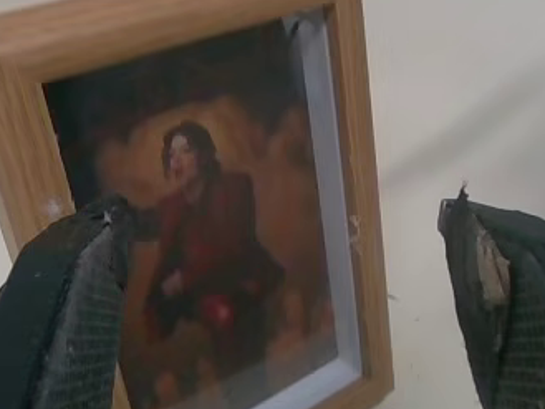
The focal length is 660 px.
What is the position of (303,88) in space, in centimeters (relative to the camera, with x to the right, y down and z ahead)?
(0.9, -3.2, 18.3)

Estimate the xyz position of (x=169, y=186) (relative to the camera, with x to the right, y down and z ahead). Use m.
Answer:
(-0.026, -0.005, 0.167)

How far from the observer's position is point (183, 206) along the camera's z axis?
171 mm

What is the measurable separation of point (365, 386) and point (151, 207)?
11.3 cm

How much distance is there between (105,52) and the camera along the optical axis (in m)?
0.14

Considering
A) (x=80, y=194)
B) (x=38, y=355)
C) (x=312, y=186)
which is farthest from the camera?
(x=312, y=186)

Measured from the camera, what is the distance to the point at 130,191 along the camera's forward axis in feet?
0.52

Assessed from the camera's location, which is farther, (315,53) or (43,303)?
(315,53)

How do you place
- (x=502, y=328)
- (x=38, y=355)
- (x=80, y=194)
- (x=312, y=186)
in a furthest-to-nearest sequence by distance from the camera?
(x=312, y=186)
(x=80, y=194)
(x=502, y=328)
(x=38, y=355)

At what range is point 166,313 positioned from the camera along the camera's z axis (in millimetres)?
179

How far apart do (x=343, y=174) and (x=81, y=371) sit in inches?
5.08

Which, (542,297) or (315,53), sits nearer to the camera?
(542,297)

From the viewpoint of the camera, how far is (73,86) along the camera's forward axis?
0.452ft

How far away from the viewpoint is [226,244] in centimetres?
18.5

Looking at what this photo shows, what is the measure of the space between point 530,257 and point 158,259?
11.2 centimetres

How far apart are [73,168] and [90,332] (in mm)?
76

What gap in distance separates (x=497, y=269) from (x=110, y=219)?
56 millimetres

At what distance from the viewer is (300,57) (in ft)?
0.58

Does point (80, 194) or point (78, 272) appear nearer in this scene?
point (78, 272)

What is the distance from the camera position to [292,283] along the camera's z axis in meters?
0.21

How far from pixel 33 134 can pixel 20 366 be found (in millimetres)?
75

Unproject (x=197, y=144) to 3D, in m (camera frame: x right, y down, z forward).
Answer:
(-0.019, -0.015, 0.168)

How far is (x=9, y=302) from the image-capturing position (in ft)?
0.23
